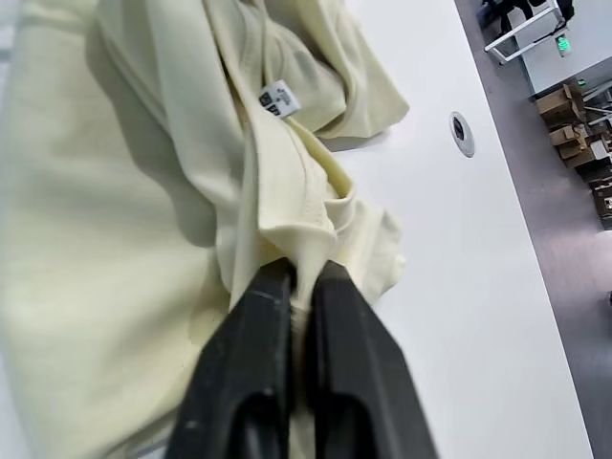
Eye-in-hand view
Prompt: How much larger is the depth of the surface at <280, 23> than that of the surface at <200, 25>? Use mm.
Response: The surface at <280, 23> sits 55 millimetres further back.

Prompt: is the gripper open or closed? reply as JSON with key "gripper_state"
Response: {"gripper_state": "closed"}

Prompt: What's the camera's distance to the surface at <104, 86>? Use mm.
Response: About 117 millimetres.

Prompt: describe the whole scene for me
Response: A black two-finger gripper is pinching a pale yellow piece of fabric with a small tag, bunched up on a white table. Past the table's edge is a grey floor, with some cardboard boxes and part of a white-framed piece of furniture in the background.

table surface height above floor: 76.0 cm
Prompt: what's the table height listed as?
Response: 76.0 cm

Prompt: Can you tell if the surface at <333, 133> is closer to the camera than the T-shirt near <144, 191>? Reply YES or NO.
Response: NO

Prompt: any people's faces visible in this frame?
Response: No, none visible.

